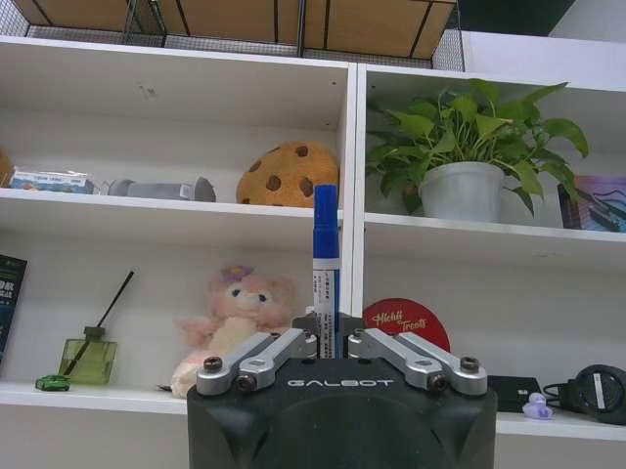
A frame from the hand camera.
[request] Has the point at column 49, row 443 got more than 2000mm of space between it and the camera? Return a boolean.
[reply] False
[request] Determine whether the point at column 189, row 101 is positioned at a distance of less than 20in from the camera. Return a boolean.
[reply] False
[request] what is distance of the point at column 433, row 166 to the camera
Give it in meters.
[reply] That's 0.731m.
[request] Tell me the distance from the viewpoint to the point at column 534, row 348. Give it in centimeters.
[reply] Roughly 81.2cm.
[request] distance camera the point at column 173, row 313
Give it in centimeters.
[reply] I'd estimate 81.2cm.
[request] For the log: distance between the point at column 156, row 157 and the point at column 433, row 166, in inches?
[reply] Close to 25.0in.
